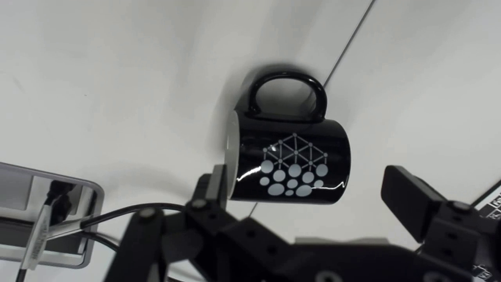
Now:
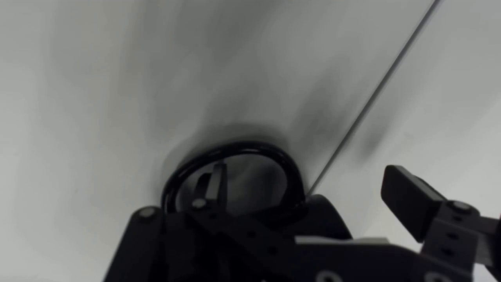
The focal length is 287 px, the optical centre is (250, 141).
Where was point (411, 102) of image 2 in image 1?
[374, 48]
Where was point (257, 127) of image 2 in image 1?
[277, 67]
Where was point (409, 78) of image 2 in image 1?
[372, 32]
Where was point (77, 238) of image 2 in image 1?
[170, 140]
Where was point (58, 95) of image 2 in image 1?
[166, 51]
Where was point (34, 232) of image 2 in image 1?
[146, 136]
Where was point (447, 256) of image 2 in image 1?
on the gripper
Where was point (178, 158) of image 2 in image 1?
[230, 88]
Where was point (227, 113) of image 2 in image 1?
[259, 59]
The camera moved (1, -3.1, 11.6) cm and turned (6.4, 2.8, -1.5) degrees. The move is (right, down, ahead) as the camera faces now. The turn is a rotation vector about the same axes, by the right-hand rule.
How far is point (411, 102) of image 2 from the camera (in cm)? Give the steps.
Match in image 1: (374, 48)
Lens distortion: small
Without the rotation = (374, 48) rotated by (-6.4, -2.8, 1.5) degrees = (356, 87)
Disparity in x = 356 - 411 = -55 px
Pixels from centre = 356 - 250 = 106 px
Depth = (focal length · move right - pixels from centre · move ahead) / disparity = (287 · 1 - 106 · 11.6) / (-55) = (287 - 1229.6) / (-55) = -942.6 / (-55) = 17.1 cm
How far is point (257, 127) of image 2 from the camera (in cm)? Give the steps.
Match in image 1: (277, 67)
Lens distortion: small
Without the rotation = (277, 67) rotated by (-6.4, -2.8, 1.5) degrees = (264, 101)
Disparity in y = 101 - 127 = -26 px
Pixels from centre = 101 - 141 = -40 px
Depth = (focal length · move down - pixels from centre · move ahead) / disparity = (287 · (-3.1) - (-40) · 11.6) / (-26) = (-889.7 - (-464)) / (-26) = -425.7 / (-26) = 16.4 cm
